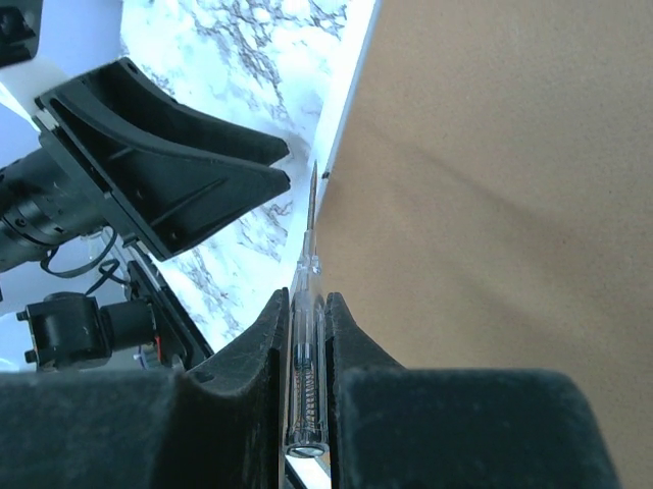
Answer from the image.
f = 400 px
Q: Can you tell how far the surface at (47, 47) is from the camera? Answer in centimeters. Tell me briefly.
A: The distance from the camera to the surface at (47, 47) is 53.8 centimeters.
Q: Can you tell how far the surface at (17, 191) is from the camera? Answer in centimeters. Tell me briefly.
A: The distance from the camera to the surface at (17, 191) is 22.7 centimeters.
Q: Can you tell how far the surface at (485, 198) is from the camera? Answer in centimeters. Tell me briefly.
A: The distance from the camera to the surface at (485, 198) is 19.5 centimeters.
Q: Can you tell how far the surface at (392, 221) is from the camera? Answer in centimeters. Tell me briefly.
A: The distance from the camera to the surface at (392, 221) is 23.6 centimeters.
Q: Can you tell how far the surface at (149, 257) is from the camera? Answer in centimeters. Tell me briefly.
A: The distance from the camera to the surface at (149, 257) is 55.2 centimeters.
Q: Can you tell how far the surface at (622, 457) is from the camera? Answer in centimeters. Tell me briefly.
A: The distance from the camera to the surface at (622, 457) is 17.0 centimeters.
